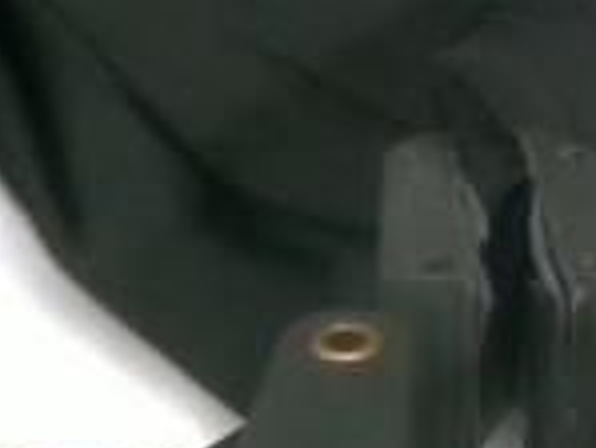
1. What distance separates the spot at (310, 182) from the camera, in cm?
13
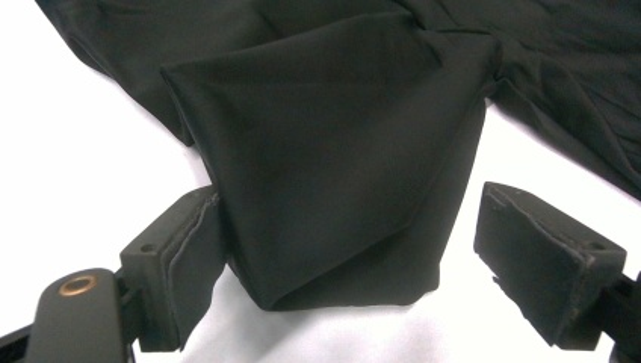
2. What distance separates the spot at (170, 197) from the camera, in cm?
13
